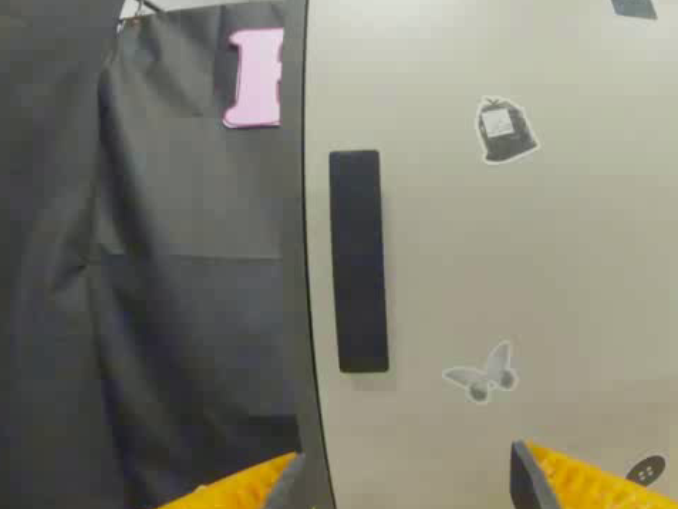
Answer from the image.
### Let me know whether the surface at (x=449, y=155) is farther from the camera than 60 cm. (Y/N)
N.

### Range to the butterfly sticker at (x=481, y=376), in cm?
30.0

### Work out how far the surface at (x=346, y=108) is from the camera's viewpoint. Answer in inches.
11.9

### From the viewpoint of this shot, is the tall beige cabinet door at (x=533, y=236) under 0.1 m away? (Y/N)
N.

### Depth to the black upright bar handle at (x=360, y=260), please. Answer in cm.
26.9

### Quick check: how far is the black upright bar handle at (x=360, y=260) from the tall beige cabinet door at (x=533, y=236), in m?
0.124

